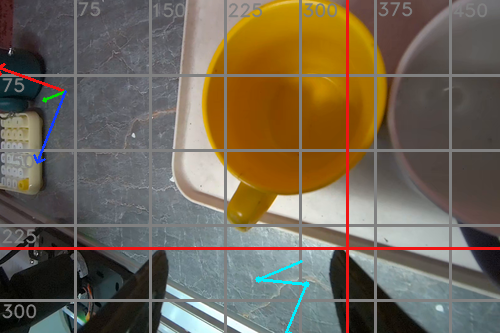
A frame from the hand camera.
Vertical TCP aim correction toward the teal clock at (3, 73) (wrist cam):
up
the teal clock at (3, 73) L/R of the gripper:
left
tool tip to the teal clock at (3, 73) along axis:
10.0 in
